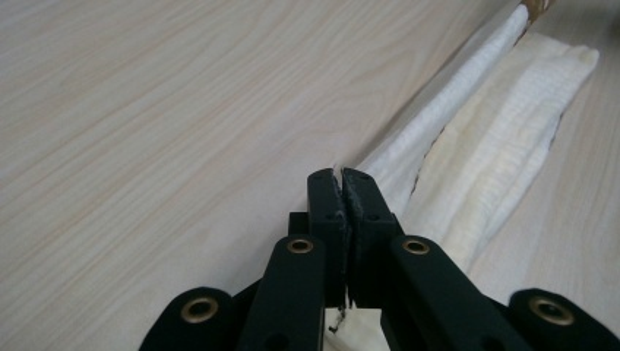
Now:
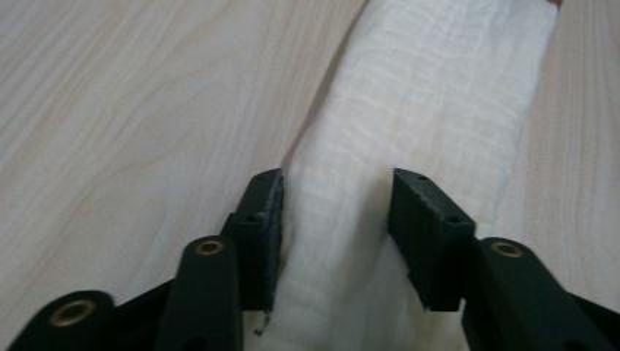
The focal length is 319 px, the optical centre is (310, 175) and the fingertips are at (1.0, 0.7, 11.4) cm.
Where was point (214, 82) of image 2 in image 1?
[369, 103]
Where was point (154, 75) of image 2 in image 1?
[337, 91]
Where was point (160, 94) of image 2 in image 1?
[339, 101]
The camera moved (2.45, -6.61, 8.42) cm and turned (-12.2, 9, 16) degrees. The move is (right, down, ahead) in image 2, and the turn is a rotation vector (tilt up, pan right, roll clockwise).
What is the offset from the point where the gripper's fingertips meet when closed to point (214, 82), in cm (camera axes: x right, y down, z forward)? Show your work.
In image 1: (369, 103)
Lens distortion: small
Corrected for the turn = (369, 103) rotated by (12.2, -9, -16) degrees = (288, 21)
Parallax in x = 288 - 214 = 74 px
Pixels from centre = 288 - 310 = -22 px
Depth = (focal length · move right - pixels from centre · move ahead) / parallax = (319 · 2.45 - (-22) · 8.42) / 74 = (781.55 - (-185.24)) / 74 = 966.79 / 74 = 13.1 cm
Right of the camera = (x - centre x) · depth / focal length = (214 - 310) · 13.1 / 319 = -3.9 cm
Down from the camera = (y - centre y) · depth / focal length = (82 - 175) · 13.1 / 319 = -3.8 cm
Offset = (right, down, depth) - fingertips = (-3.9, -3.8, 13.1) - (1.0, 0.7, 11.4) = (-4.9, -4.5, 1.7) cm
Would closing now pinch that exact spot? no
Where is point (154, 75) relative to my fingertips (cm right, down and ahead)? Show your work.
In image 1: (337, 91)
Lens distortion: small
Corrected for the turn = (337, 91) rotated by (12.2, -9, -16) degrees = (251, 15)
Parallax in x = 251 - 154 = 97 px
Pixels from centre = 251 - 310 = -59 px
Depth = (focal length · move right - pixels from centre · move ahead) / parallax = (319 · 2.45 - (-59) · 8.42) / 97 = (781.55 - (-496.78)) / 97 = 1278.33 / 97 = 13.2 cm
Right of the camera = (x - centre x) · depth / focal length = (154 - 310) · 13.2 / 319 = -6.5 cm
Down from the camera = (y - centre y) · depth / focal length = (75 - 175) · 13.2 / 319 = -4.1 cm
Offset = (right, down, depth) - fingertips = (-6.5, -4.1, 13.2) - (1.0, 0.7, 11.4) = (-7.5, -4.8, 1.8) cm
Would closing now pinch that exact spot? no
